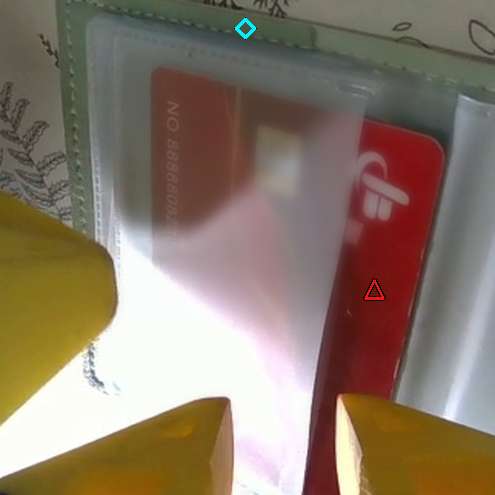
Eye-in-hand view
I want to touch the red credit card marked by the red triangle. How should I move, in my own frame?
1.5 centimetres right, 1.4 centimetres up and 1.7 centimetres forward from the fingertips.
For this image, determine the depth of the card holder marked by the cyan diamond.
Roughly 10.5 centimetres.
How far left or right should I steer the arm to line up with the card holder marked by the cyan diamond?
It's 0.7 centimetres left.
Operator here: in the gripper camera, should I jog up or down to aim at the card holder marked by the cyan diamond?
Shift up, then it points at the card holder marked by the cyan diamond.
